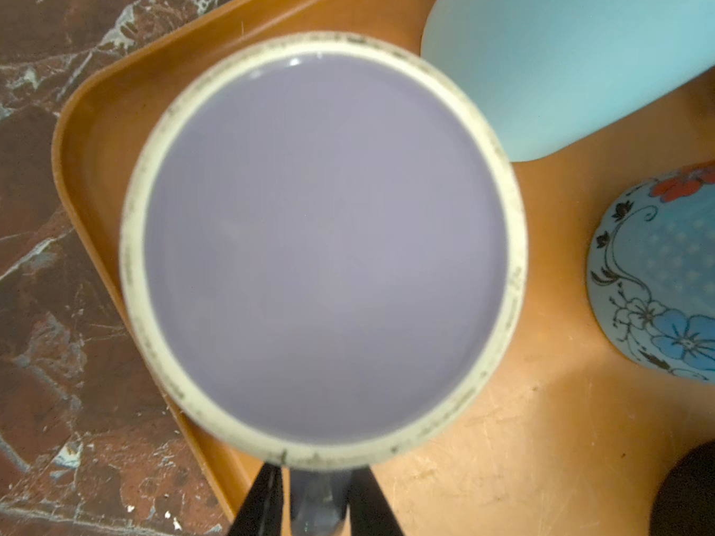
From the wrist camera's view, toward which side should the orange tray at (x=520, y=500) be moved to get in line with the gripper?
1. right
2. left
2. left
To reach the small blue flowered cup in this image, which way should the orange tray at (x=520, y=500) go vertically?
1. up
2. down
1. up
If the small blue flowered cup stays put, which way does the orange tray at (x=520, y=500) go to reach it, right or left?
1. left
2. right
2. right
